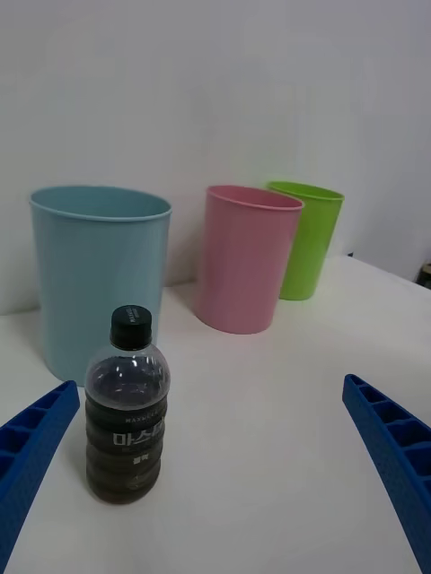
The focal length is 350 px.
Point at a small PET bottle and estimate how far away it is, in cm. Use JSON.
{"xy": [126, 421], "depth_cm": 26.7}
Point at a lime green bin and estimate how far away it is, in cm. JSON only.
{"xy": [306, 238], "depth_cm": 68.4}
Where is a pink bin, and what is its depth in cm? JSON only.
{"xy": [245, 256], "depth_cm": 54.1}
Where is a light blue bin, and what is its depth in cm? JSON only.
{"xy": [98, 273], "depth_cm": 37.1}
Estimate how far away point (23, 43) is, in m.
0.430
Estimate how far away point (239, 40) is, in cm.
59.5
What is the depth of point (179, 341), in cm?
56.0
